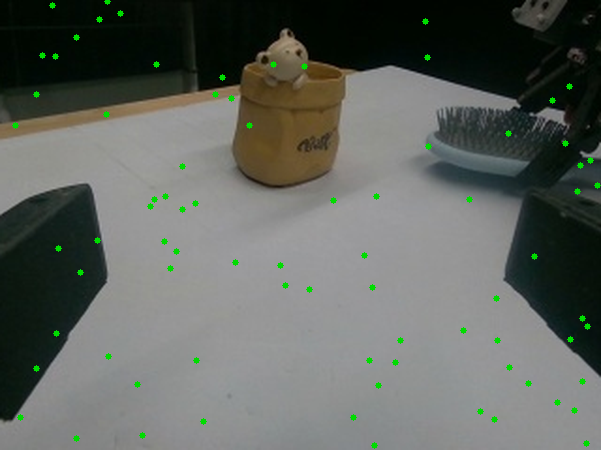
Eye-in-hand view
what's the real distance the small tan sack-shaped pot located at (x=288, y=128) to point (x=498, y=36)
117.5 centimeters
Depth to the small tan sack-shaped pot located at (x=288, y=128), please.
28.0 centimeters
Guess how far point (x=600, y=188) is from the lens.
34.8 centimeters
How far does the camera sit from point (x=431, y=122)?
46.8 centimeters
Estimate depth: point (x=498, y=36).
118.5 centimeters
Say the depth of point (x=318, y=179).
32.5 centimeters
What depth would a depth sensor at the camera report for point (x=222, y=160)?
33.9 centimeters
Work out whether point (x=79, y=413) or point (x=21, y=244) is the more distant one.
Point (x=79, y=413)
